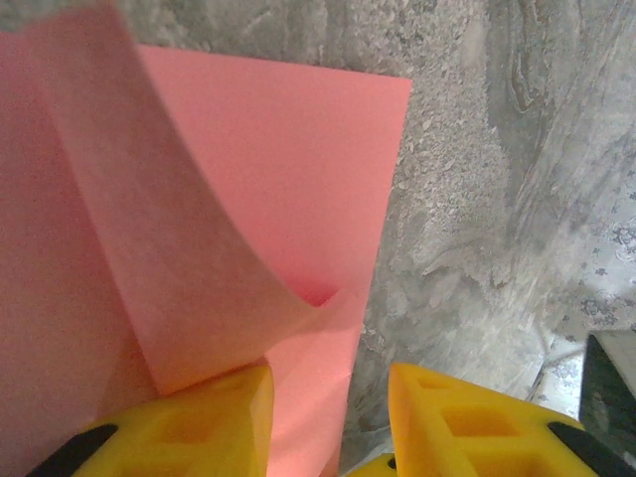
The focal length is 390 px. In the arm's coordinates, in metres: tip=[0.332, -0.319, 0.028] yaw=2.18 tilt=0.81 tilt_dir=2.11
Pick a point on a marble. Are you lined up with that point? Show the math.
Marble: at (507, 257)
Going straight down, the gripper lands at: (297, 362)
Gap right in the image ≈ 0.153 m
Gap up in the image ≈ -0.036 m, after correcting for the viewing angle (in raw pixels, the point is above the landing spot)
Image right, in the arm's axes = (cos(yaw), sin(yaw)) = (cos(2.18), sin(2.18)) = (-0.572, 0.820)
Image up, in the arm's axes = (-sin(yaw), cos(yaw)) = (-0.820, -0.572)
Move = gap right × image right + gap up × image up = 0.153 × (-0.572, 0.820) + (-0.036) × (-0.820, -0.572) = (-0.058, 0.146) m
Target = tip + move = (0.332, -0.319) + (-0.058, 0.146) = (0.274, -0.173) m
Length of the move = √((-0.058)² + 0.146²) = 0.157 m
Lined up (within 0.02 m)? 0.157 ≥ 0.02, so no
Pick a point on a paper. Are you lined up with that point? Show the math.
Paper: at (292, 143)
Going straight down, the gripper lands at: (297, 362)
Gap right in the image ≈ 0.000 m
Gap up in the image ≈ 0.056 m
Image right, in the arm's axes = (cos(yaw), sin(yaw)) = (cos(2.18), sin(2.18)) = (-0.572, 0.820)
Image up, in the arm's axes = (-sin(yaw), cos(yaw)) = (-0.820, -0.572)
Move = gap right × image right + gap up × image up = 0.000 × (-0.572, 0.820) + 0.056 × (-0.820, -0.572) = (-0.046, -0.032) m
Target = tip + move = (0.332, -0.319) + (-0.046, -0.032) = (0.286, -0.351) m
Length of the move = √((-0.046)² + (-0.032)²) = 0.056 m
Lined up (within 0.02 m)? 0.056 ≥ 0.02, so no
